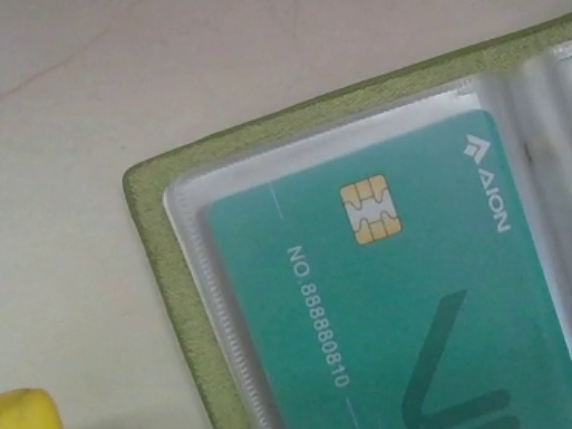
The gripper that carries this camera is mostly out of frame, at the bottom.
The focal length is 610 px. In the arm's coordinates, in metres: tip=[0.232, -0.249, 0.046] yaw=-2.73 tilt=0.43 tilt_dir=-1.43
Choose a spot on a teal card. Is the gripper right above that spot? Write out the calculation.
Teal card: at (381, 267)
Going straight down, the gripper lands at: (350, 375)
Gap right in the image ≈ 0.006 m
Gap up in the image ≈ 0.020 m
Image right, in the arm's axes = (cos(yaw), sin(yaw)) = (cos(-2.73), sin(-2.73)) = (-0.916, -0.400)
Image up, in the arm's axes = (-sin(yaw), cos(yaw)) = (0.400, -0.916)
Move = gap right · image right + gap up · image up = 0.006 · (-0.916, -0.400) + 0.020 · (0.400, -0.916) = (0.003, -0.021) m
Goal = tip + move = (0.232, -0.249) + (0.003, -0.021) = (0.235, -0.270) m
Length of the move = √(0.003² + (-0.021)²) = 0.021 m
Lined up (within 0.02 m)? 0.021 ≥ 0.02, so no
